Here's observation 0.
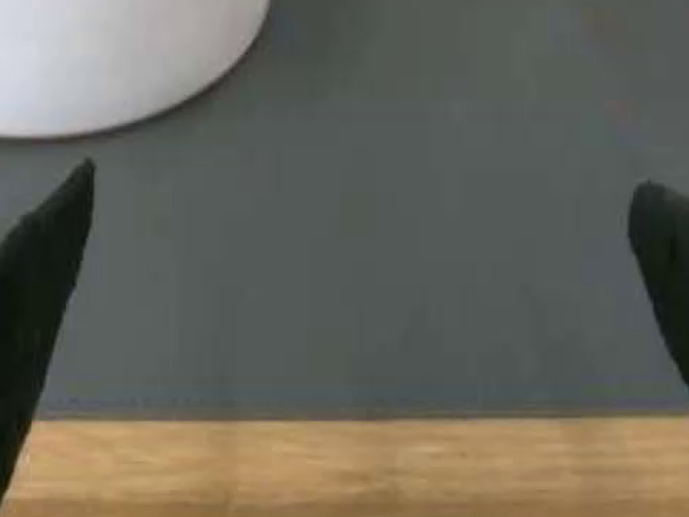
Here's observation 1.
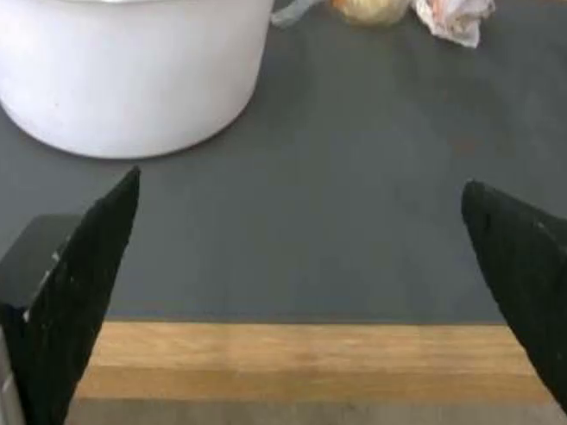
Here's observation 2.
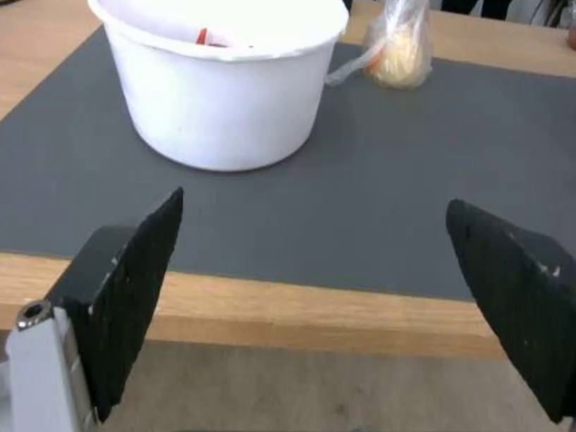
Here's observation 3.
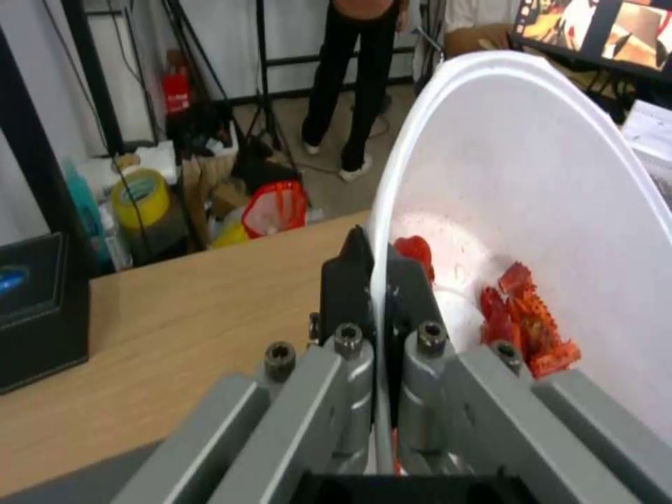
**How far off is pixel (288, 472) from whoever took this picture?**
6 cm

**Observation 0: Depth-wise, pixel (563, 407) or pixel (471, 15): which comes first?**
pixel (563, 407)

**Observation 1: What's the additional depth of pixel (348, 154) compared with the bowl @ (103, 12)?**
10 cm

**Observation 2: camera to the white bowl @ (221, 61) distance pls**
23 cm

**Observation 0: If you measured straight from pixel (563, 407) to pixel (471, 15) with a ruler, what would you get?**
17 cm

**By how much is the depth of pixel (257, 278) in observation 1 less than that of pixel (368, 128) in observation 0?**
6 cm

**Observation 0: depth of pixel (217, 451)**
19 cm

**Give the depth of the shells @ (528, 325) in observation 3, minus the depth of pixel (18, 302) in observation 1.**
13 cm

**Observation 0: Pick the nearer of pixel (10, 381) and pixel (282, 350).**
pixel (10, 381)

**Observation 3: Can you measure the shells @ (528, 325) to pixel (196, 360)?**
44 cm

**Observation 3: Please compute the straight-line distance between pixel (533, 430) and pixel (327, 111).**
223 cm

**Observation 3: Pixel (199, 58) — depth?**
237 cm

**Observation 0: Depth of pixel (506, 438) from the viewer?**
21 cm

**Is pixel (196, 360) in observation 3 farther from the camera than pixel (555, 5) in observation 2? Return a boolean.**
false

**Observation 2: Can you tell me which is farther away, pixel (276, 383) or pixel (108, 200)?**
pixel (276, 383)

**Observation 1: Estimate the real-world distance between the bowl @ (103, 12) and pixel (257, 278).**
12 cm

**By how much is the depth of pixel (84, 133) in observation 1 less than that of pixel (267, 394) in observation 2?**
75 cm

